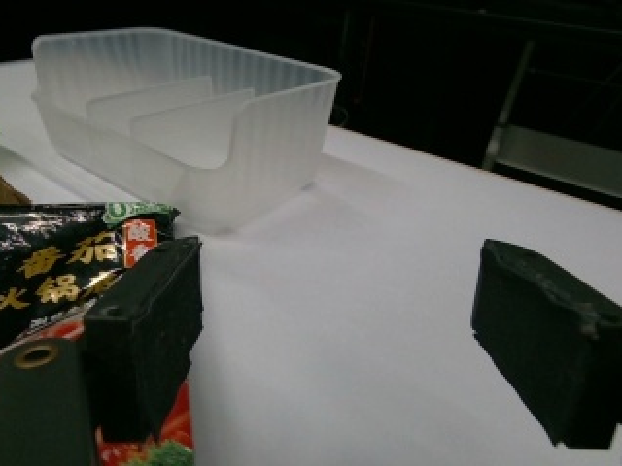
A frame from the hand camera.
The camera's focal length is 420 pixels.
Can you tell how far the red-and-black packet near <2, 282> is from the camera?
200 millimeters

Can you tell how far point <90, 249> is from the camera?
216 millimeters

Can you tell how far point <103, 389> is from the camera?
65 millimeters

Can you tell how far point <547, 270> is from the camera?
81 millimeters

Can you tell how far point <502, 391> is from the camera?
203 millimeters

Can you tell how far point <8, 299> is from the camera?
190 millimeters

